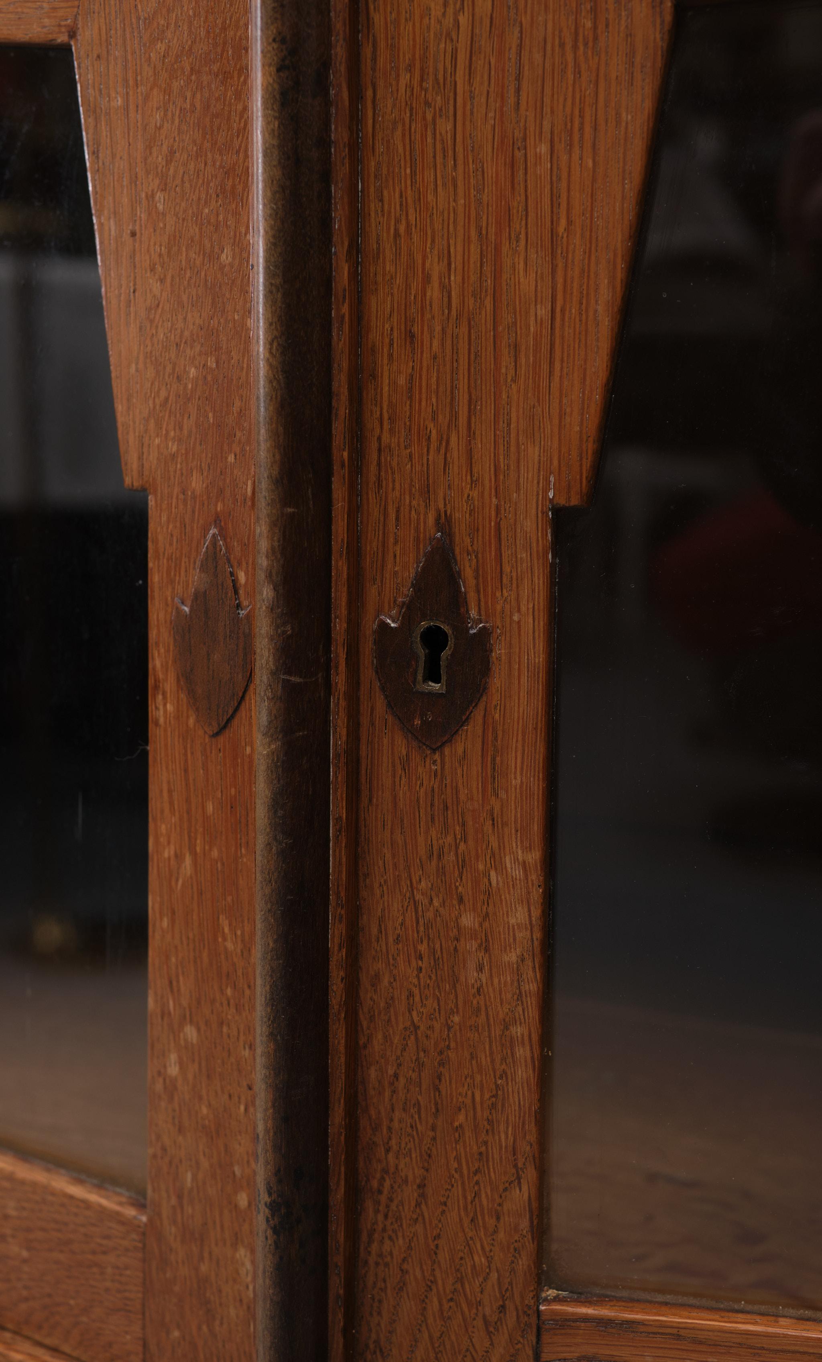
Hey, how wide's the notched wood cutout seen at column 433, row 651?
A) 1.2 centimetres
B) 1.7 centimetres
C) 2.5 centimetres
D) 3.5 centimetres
D

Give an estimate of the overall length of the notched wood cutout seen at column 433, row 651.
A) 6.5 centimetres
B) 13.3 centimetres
A

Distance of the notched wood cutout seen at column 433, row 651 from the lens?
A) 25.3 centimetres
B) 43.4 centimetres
B

